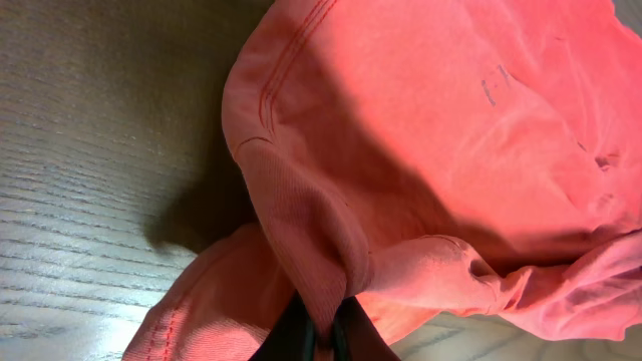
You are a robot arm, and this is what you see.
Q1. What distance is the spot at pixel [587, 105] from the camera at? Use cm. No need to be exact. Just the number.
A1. 31

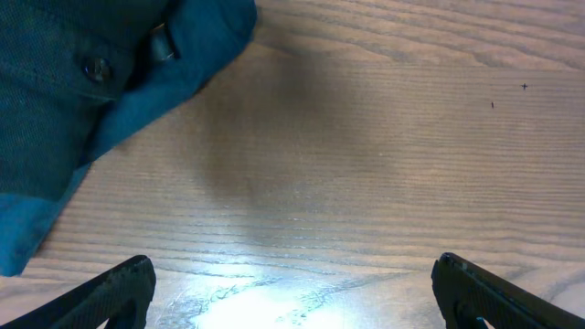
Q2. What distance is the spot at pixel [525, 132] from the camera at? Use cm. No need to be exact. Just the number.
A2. 27

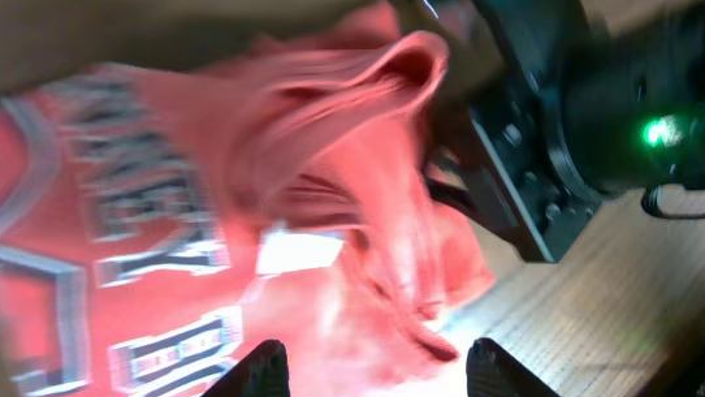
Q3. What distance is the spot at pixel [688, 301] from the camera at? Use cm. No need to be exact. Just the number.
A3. 28

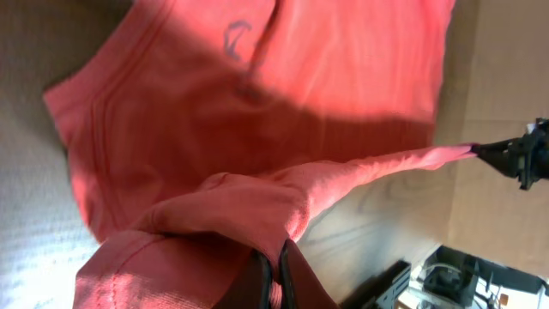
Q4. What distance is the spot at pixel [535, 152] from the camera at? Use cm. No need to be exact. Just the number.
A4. 47

